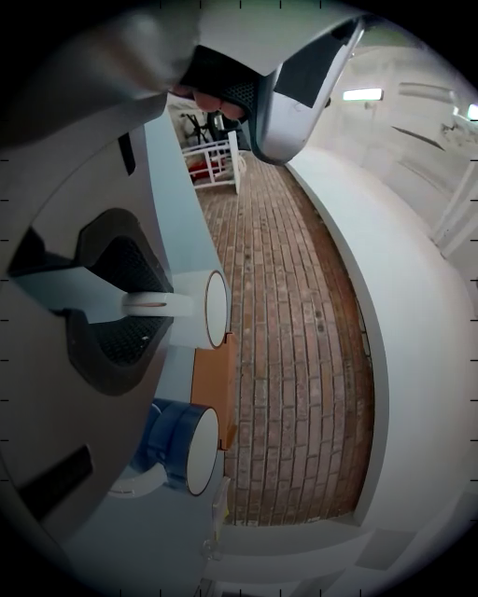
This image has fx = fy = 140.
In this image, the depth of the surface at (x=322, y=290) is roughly 69.3 centimeters.
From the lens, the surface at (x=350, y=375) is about 49.5 centimeters away.
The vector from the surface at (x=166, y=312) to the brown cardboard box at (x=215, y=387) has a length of 21.3 centimeters.
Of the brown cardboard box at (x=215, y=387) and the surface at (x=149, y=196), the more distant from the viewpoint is the brown cardboard box at (x=215, y=387).
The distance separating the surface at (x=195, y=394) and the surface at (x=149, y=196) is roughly 30.3 centimeters.
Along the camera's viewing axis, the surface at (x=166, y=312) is 9.5 centimeters out.
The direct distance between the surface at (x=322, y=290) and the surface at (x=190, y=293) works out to 75.2 centimeters.
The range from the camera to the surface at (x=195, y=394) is 23.9 centimeters.
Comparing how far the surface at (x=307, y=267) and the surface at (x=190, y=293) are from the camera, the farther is the surface at (x=307, y=267).
